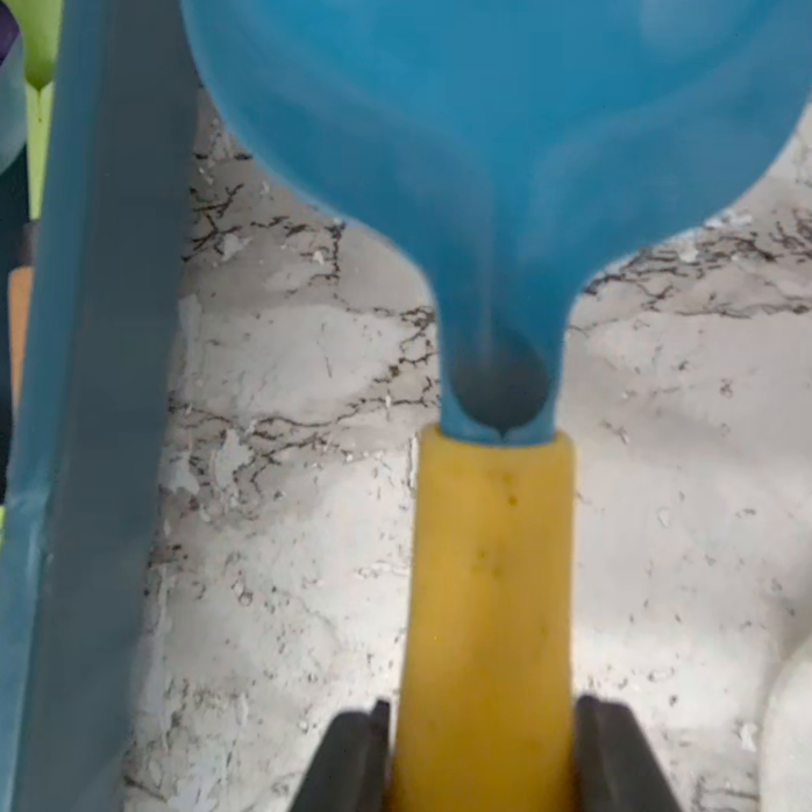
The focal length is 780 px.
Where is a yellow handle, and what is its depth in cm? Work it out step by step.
Position in the image: (481, 811)
Edges: (396, 723), (571, 728)
Size in the image = √((571 - 396)² + (728 - 723)²) = 175 px
Physical size ≈ 1.9 cm
Depth = focal length × physical size / size in the image = 780 × 1.9 / 175 = 8.5 cm
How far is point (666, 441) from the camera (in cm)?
17.8
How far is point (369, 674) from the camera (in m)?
0.18
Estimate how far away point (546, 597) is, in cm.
8.5
